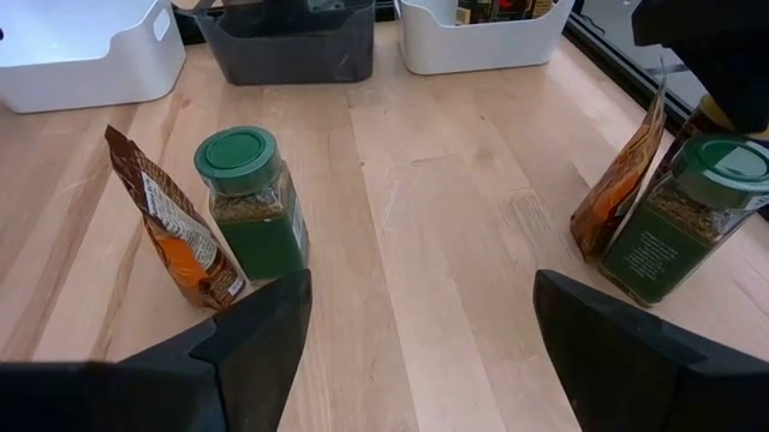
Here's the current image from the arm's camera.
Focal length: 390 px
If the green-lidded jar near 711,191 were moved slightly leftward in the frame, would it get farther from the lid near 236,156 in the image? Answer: No
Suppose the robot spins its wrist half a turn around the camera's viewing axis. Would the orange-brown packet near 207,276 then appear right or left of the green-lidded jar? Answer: Right
